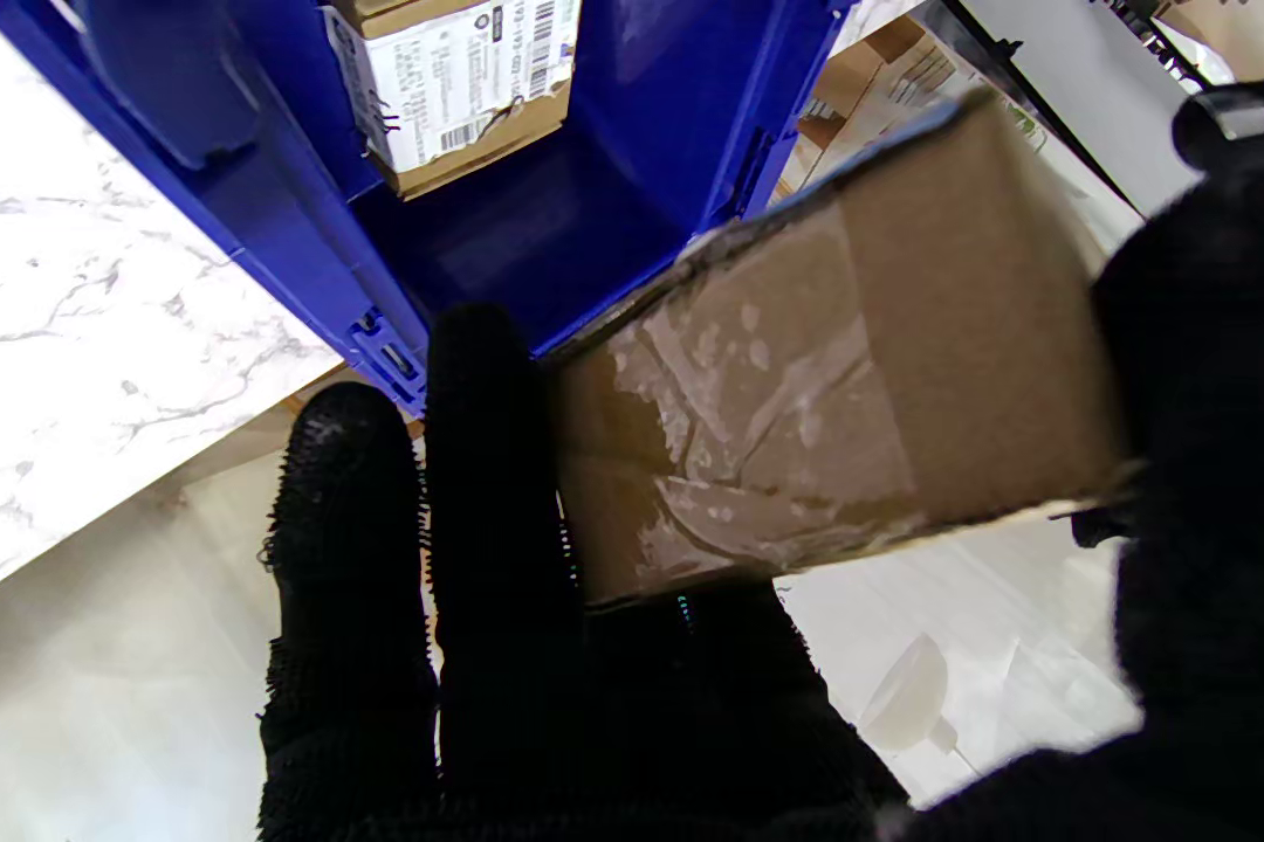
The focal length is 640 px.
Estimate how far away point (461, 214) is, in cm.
35.9
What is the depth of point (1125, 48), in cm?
113.0
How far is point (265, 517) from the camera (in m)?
0.62
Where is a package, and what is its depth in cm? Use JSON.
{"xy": [454, 66], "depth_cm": 27.7}
